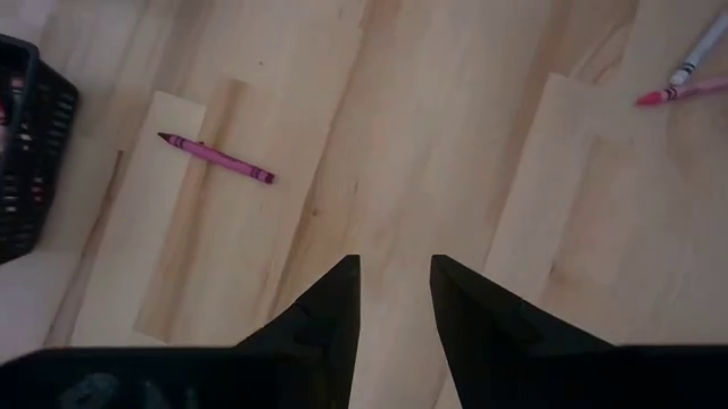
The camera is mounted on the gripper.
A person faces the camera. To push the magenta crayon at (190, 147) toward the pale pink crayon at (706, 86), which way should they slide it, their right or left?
Left.
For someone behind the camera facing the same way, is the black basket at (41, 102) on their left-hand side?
Yes.
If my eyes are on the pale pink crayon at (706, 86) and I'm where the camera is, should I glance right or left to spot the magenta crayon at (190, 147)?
Left.
